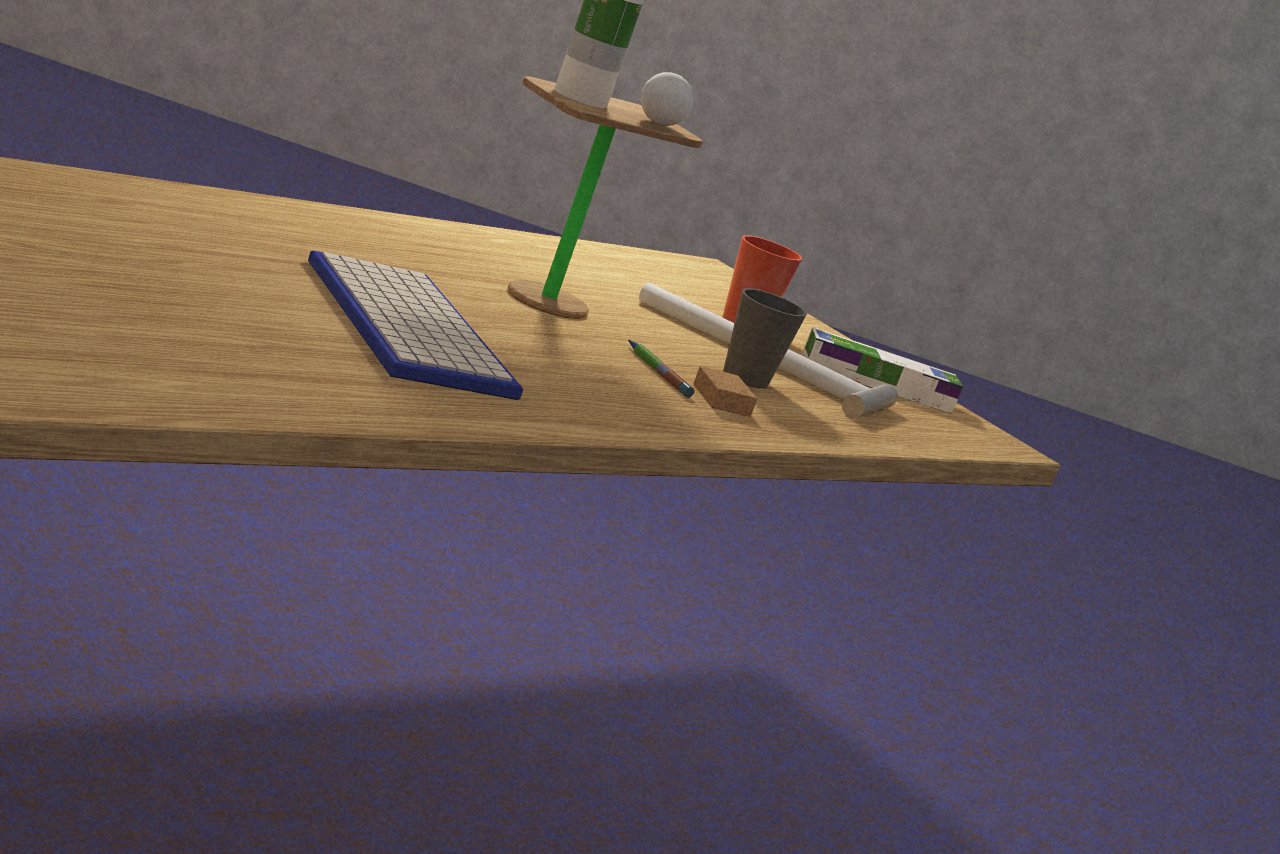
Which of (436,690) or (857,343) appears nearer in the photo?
(857,343)

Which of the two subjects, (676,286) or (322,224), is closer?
(322,224)

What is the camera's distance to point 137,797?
2.045 meters

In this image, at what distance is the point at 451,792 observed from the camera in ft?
7.478

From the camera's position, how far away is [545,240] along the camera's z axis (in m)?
2.375

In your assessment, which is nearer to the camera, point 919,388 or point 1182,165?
point 919,388

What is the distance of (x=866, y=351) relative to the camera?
2.241 meters

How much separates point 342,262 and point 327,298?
8.3 centimetres

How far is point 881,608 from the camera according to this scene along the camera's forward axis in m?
3.377

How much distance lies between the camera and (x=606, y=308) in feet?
7.098

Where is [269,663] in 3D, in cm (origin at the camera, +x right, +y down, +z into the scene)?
(-47.6, 30.4, 242.2)

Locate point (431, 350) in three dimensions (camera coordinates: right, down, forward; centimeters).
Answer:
(-19.2, -7.0, 173.6)

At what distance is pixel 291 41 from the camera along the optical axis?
16.804 ft

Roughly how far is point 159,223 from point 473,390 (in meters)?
0.399

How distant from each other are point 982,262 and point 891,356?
3.140 metres

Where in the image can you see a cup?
[760,271]

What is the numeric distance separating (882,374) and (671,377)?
37.9cm

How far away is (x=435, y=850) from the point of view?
214.9 cm
